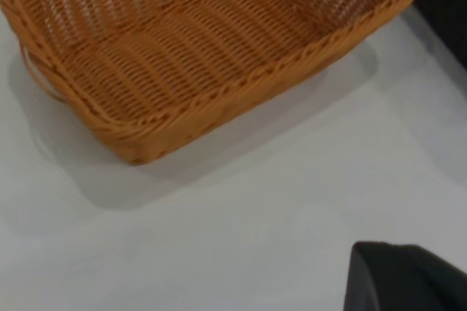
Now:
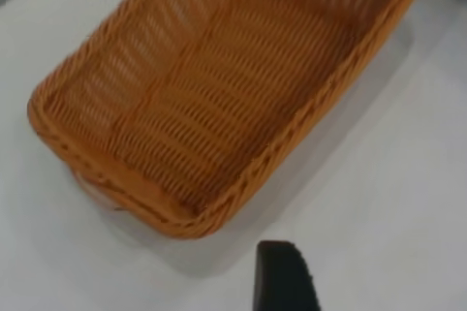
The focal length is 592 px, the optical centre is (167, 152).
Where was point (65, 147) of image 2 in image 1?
[24, 24]
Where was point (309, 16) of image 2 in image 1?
[293, 17]
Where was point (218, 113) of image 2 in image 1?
[180, 68]
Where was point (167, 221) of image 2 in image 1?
[98, 117]
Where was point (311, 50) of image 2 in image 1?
[285, 45]
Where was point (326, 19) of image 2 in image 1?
[307, 24]
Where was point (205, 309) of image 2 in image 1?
[101, 235]
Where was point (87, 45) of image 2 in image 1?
out of view
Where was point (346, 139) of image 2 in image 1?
[290, 131]
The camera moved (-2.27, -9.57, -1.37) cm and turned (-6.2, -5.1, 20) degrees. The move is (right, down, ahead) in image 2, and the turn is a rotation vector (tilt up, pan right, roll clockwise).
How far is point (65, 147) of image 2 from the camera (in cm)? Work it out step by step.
Match in image 1: (24, 24)
Lens distortion: small
With the camera's turn undone = (24, 24) rotated by (6.2, 5.1, -20) degrees = (29, 8)
Shift in y = 8 − 147 = -139 px
Pixels from centre = 8 − 152 = -144 px
Depth = (focal length × move down − pixels from centre × move ahead) ÷ shift = (592 × (-9.57) − (-144) × (-1.37)) ÷ (-139) = (-5665.44 − 197.28) ÷ (-139) = -5862.72 ÷ (-139) = 42.2 cm
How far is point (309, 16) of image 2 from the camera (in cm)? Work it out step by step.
Match in image 1: (293, 17)
Lens distortion: small
With the camera's turn undone = (293, 17) rotated by (6.2, 5.1, -20) degrees = (285, -101)
Shift in y = -101 − 16 = -117 px
Pixels from centre = -101 − 152 = -253 px
Depth = (focal length × move down − pixels from centre × move ahead) ÷ shift = (592 × (-9.57) − (-253) × (-1.37)) ÷ (-117) = (-5665.44 − 346.61) ÷ (-117) = -6012.05 ÷ (-117) = 51.4 cm
